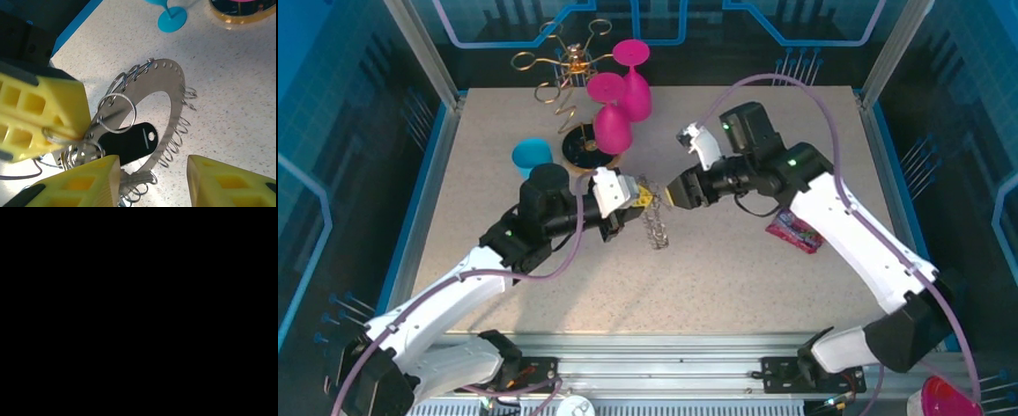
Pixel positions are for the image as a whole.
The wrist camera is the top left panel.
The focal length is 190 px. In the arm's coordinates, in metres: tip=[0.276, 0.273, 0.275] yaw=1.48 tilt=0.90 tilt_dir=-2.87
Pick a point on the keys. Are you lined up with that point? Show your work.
Keys: at (128, 143)
Going straight down, the gripper lands at: (214, 165)
Gap right in the image ≈ -0.026 m
Gap up in the image ≈ 0.013 m
Image right, in the arm's axes = (cos(yaw), sin(yaw)) = (cos(1.48), sin(1.48)) = (0.091, 0.996)
Image up, in the arm's axes = (-sin(yaw), cos(yaw)) = (-0.996, 0.091)
Move = gap right × image right + gap up × image up = -0.026 × (0.091, 0.996) + 0.013 × (-0.996, 0.091) = (-0.015, -0.025) m
New position = tip + move = (0.276, 0.273) + (-0.015, -0.025) = (0.261, 0.248) m
Distance to move = √((-0.015)² + (-0.025)²) = 0.029 m
Lined up (within 0.02 m)? 0.029 ≥ 0.02, so no
